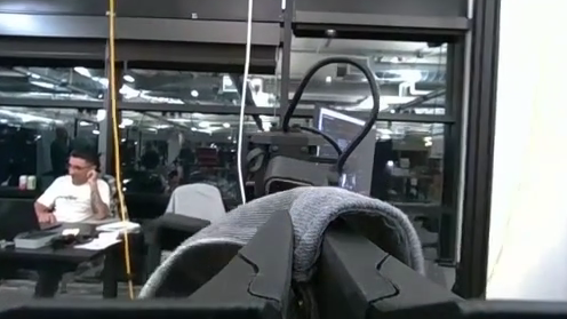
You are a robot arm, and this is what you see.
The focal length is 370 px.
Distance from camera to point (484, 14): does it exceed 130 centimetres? No
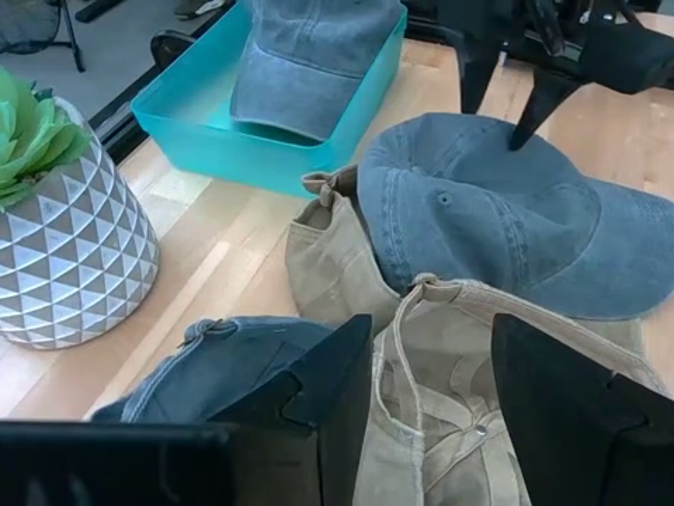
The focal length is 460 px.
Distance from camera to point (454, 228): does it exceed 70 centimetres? No
